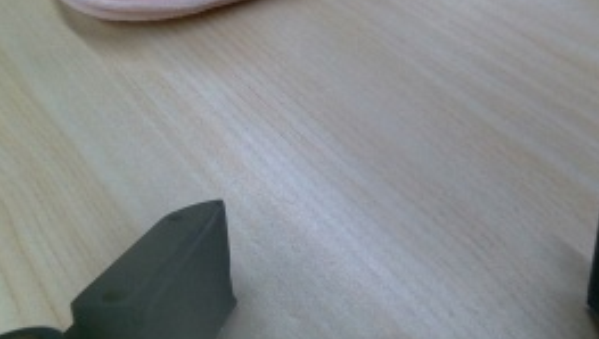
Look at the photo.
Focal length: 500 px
range to the spot at (5,258): 11.8 centimetres
the spot at (158,290) / the spot at (44,146) distance: 8.4 centimetres
the spot at (44,146) depth estimate: 13.5 centimetres
